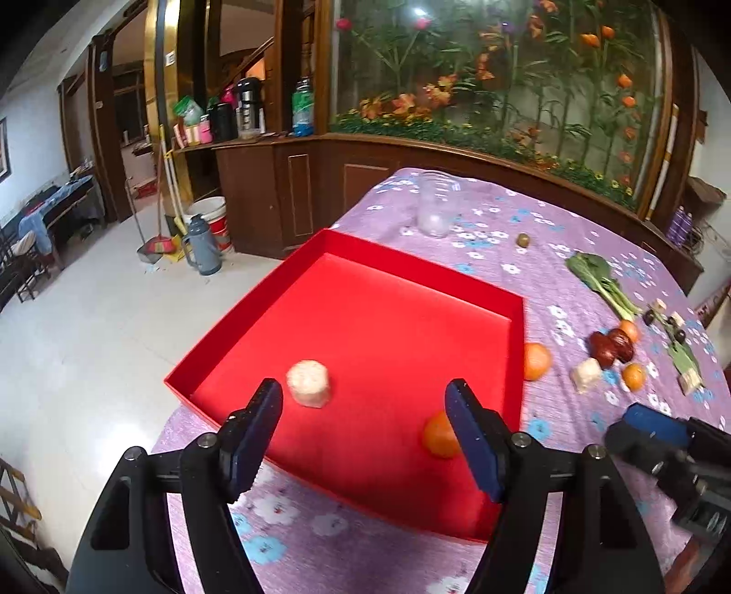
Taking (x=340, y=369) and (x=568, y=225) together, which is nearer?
(x=340, y=369)

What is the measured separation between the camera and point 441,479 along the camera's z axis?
0.160 metres

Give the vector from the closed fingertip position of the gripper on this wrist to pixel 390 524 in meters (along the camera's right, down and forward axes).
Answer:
(0.017, 0.103, 0.008)

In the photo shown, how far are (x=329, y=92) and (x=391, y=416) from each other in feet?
4.898

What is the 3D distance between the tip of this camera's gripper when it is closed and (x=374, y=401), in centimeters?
8.0

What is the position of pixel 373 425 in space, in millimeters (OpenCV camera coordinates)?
(6, 84, 188)

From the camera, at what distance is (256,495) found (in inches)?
5.69

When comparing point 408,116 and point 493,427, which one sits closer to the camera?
point 493,427

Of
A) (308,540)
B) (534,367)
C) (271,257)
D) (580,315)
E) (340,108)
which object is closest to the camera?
(308,540)

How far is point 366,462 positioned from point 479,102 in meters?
1.434

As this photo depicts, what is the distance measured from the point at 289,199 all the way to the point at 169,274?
97.7 centimetres

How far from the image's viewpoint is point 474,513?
0.140 m

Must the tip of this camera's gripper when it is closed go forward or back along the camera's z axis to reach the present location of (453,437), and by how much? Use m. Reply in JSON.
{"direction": "forward", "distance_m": 0.029}

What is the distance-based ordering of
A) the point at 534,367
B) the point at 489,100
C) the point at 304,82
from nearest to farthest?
the point at 534,367 < the point at 489,100 < the point at 304,82

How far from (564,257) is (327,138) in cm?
123.6

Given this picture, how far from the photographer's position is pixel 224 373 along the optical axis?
0.202m

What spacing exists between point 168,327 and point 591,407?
64.14 inches

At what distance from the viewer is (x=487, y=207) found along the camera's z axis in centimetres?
51.1

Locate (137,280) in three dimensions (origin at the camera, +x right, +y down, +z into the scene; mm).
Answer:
(-1607, -195, 1499)

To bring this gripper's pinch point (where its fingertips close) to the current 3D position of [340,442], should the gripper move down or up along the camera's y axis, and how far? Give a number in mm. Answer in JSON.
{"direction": "down", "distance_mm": 58}

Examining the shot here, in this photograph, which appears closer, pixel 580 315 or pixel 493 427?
pixel 493 427

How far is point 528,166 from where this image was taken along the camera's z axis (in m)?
1.063

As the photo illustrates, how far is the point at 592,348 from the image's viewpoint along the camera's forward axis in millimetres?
239

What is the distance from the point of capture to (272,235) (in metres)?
1.539

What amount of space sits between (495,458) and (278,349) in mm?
194

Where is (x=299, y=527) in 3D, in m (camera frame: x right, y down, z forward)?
(-0.041, 0.137, 0.133)

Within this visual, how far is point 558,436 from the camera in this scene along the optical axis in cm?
18.0
